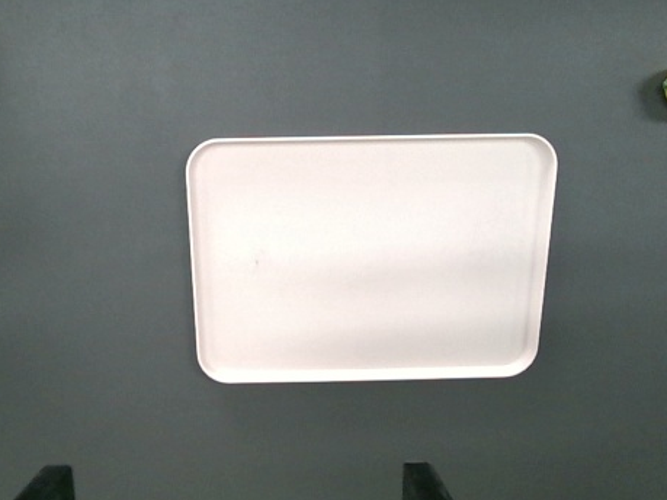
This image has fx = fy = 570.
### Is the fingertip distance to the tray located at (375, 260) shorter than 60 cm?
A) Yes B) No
A

